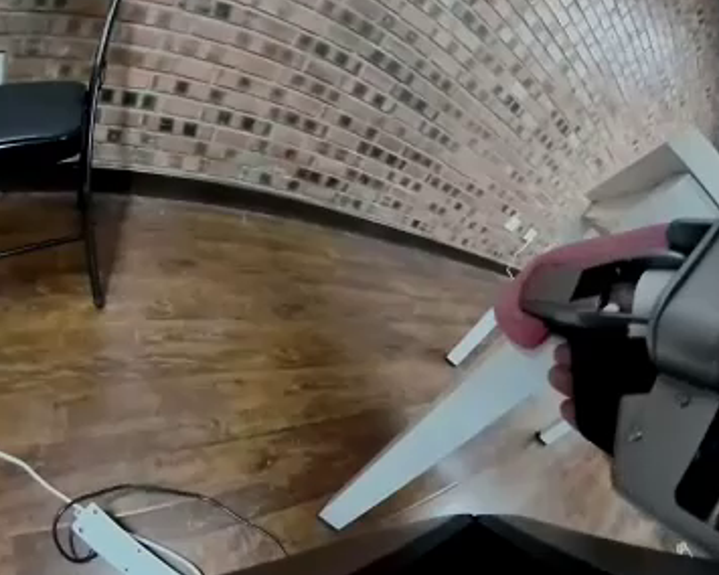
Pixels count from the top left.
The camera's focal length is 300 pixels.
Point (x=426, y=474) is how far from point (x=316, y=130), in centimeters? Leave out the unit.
117.8
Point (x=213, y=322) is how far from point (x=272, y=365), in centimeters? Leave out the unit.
18.9
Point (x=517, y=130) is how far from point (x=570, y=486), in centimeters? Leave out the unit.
162.2
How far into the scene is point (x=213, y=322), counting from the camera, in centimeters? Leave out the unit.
80.8
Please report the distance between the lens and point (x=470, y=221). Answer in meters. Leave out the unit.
1.692
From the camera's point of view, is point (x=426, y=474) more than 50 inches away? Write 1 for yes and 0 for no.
0
